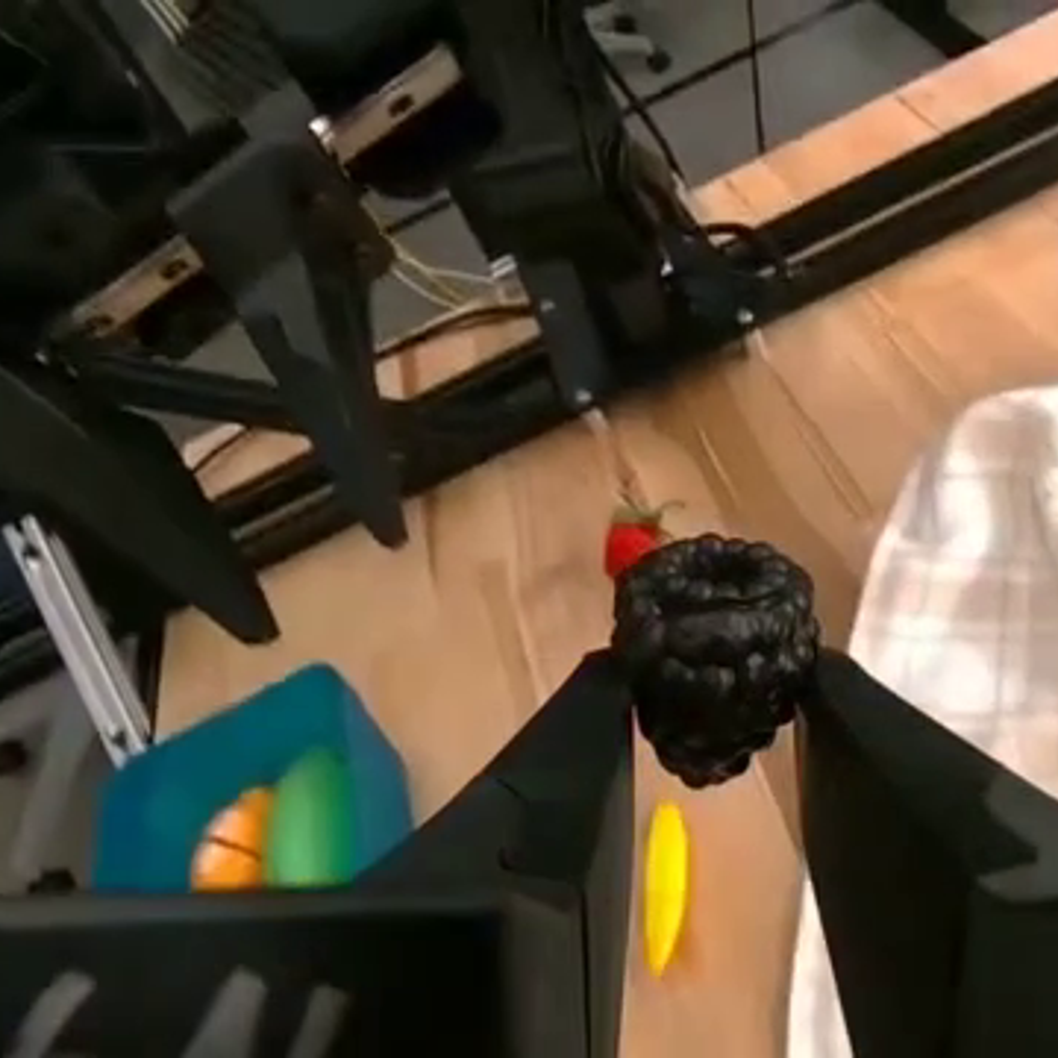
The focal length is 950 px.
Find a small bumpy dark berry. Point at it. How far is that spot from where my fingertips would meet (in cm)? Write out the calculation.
Where the fingertips would meet: pixel (726, 690), depth ≈ 10.9 cm
Small bumpy dark berry: pixel (709, 648), depth ≈ 9.8 cm
Forward = object depth - fingertip depth = 9.8 - 10.9 = -1.1 cm
Right of the fingertips ≈ -0.3 cm
Down from the fingertips ≈ -0.6 cm
Total distance = √(forward² + right² + down²) = √((-1.1)² + (-0.3)² + (-0.6)²) = 1.3 cm
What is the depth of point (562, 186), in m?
0.473
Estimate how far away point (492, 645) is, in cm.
50.1
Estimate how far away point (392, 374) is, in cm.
69.8
